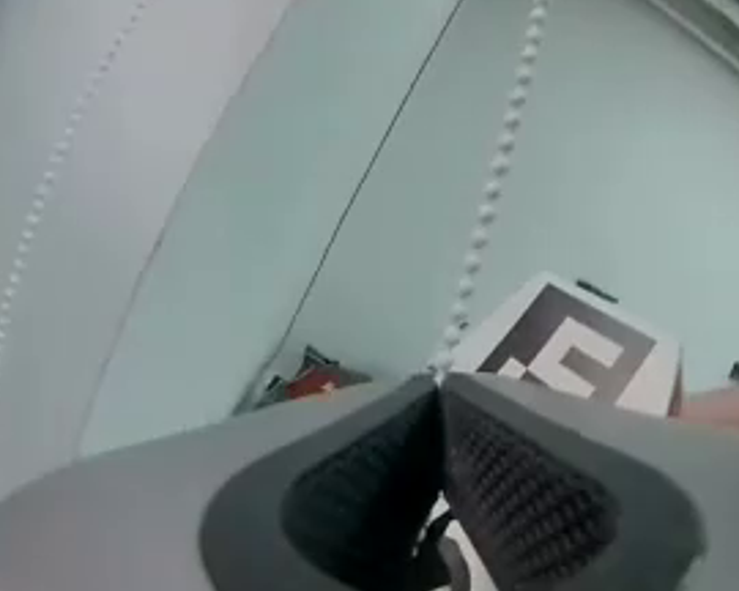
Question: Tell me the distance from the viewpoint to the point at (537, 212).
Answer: 1675 mm.

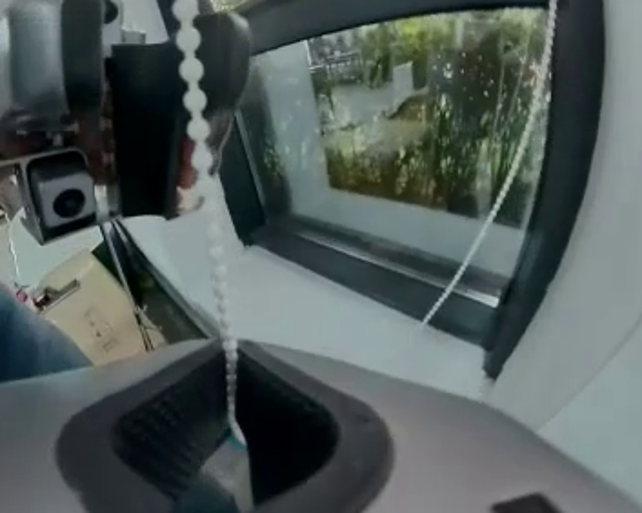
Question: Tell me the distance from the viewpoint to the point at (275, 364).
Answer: 92 mm.

